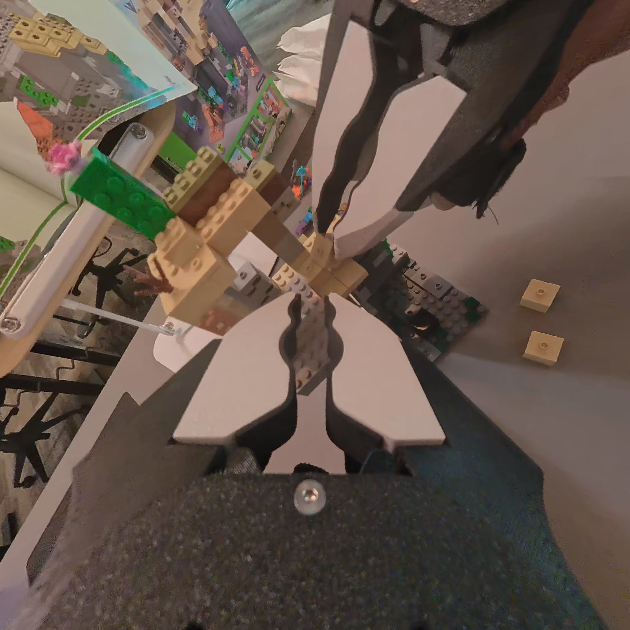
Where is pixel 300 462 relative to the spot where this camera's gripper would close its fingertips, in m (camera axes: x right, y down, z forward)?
(-0.012, 0.139, 0.088)

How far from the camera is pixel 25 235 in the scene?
0.673 feet

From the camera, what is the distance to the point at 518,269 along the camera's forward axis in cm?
20.4

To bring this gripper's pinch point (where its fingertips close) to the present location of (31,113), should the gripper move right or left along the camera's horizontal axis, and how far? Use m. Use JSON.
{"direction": "left", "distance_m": 0.192}

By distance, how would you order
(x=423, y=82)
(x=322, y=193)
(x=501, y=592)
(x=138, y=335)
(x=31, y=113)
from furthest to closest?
1. (x=138, y=335)
2. (x=31, y=113)
3. (x=322, y=193)
4. (x=423, y=82)
5. (x=501, y=592)

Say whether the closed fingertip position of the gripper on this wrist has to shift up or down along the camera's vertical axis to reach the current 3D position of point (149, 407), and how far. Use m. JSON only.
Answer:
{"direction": "down", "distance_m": 0.033}

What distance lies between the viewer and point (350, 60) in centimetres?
11.2

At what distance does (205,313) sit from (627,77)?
372 mm

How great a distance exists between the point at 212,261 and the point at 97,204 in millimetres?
47

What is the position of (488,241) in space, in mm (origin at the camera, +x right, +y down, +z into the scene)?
(146, -62, 223)

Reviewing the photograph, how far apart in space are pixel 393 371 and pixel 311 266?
107 mm

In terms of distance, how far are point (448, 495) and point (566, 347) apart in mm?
187

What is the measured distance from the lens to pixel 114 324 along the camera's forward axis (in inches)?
79.26

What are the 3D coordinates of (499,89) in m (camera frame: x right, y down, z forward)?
(0.053, -0.065, 0.076)

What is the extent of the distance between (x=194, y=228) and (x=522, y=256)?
0.23m

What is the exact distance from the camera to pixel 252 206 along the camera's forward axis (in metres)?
0.12

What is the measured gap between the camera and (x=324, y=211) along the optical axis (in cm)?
15.3

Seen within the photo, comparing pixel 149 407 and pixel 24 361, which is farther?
pixel 24 361

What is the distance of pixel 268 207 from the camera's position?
0.402 ft

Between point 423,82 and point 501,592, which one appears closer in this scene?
point 501,592

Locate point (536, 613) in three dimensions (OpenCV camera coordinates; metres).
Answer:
(0.031, 0.042, 0.038)

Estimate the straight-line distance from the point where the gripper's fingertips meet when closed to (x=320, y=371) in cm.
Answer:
4.2

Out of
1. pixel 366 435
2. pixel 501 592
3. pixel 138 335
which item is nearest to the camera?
pixel 501 592

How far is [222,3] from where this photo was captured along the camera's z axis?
1.150 feet

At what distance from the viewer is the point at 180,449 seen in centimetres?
6.0

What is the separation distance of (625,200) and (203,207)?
28.0cm

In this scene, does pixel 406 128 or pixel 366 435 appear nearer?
pixel 366 435
